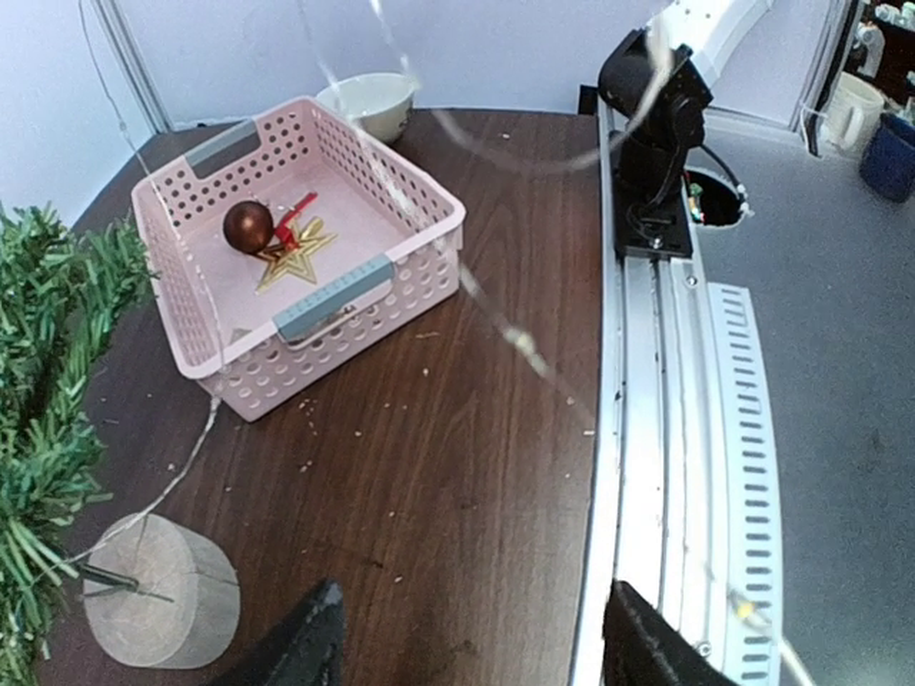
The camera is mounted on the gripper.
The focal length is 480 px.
Keeping the gripper fixed, to line up with it the pink basket at [389, 267] would have to be pushed in this view to the right.
from the camera's view, the pink basket at [389, 267] is, relative to the round light wooden stump, on the right.
The way the round light wooden stump must go, vertically in the frame, to land at the pink basket at [389, 267] is up.
